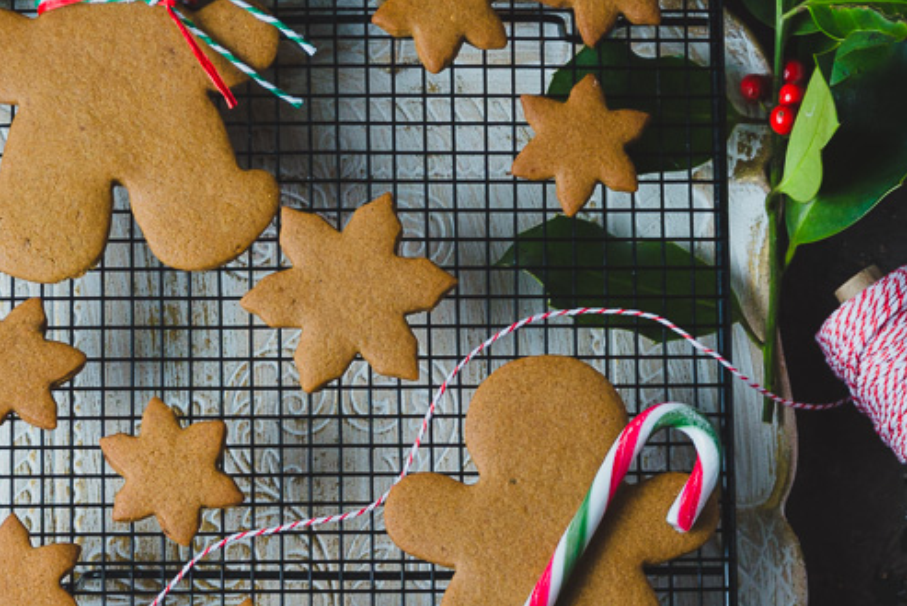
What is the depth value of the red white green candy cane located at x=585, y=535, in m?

approximately 0.638 m

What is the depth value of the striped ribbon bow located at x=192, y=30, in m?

approximately 0.670 m

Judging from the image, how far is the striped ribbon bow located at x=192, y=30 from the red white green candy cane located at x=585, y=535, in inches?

approximately 8.5 in

